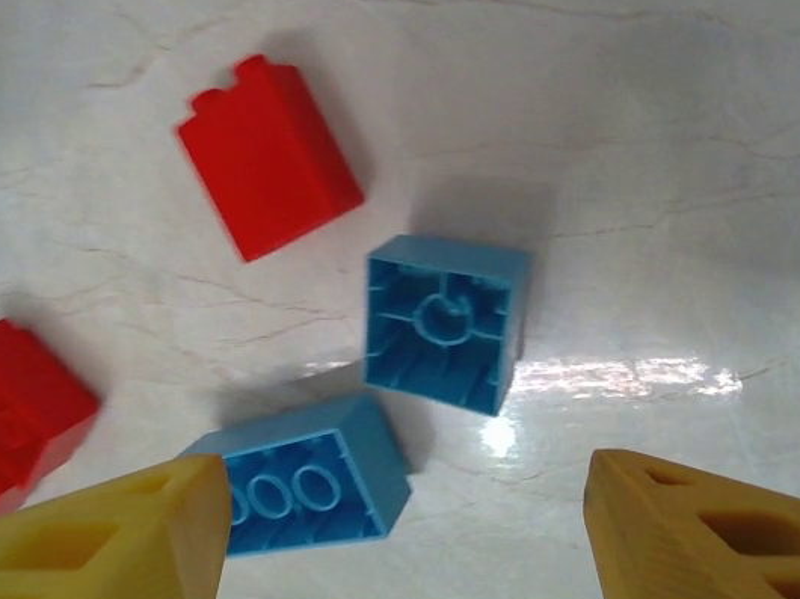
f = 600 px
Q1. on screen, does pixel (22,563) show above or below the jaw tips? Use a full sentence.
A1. In the photo, pixel (22,563) is below the jaw tips.

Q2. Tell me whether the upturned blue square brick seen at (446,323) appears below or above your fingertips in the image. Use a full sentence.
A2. The upturned blue square brick seen at (446,323) appears above the fingertips in the image.

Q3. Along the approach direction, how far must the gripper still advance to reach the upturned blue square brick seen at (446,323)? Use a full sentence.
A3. Along the gripper's pointing direction, the upturned blue square brick seen at (446,323) lies ahead of the fingertips by 50 millimeters.

